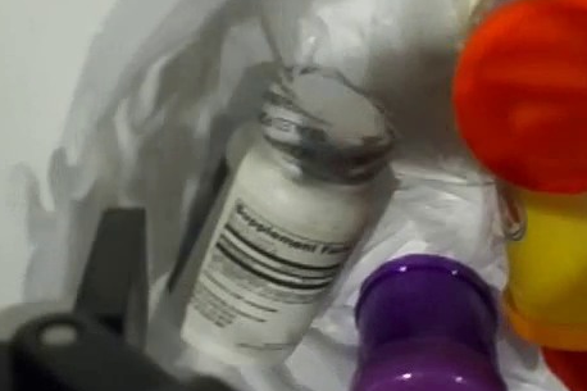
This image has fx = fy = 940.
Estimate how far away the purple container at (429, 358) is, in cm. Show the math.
Actual size ≈ 4.1 cm
Edges: (357, 356), (497, 349)
Apparent size = √((497 − 357)² + (356 − 349)²) = 140 px
Depth = focal length × actual size ÷ apparent size = 940 × 4.1 ÷ 140 = 27.5 cm
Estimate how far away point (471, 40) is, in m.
0.226
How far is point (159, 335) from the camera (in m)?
0.286
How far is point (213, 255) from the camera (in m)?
0.263
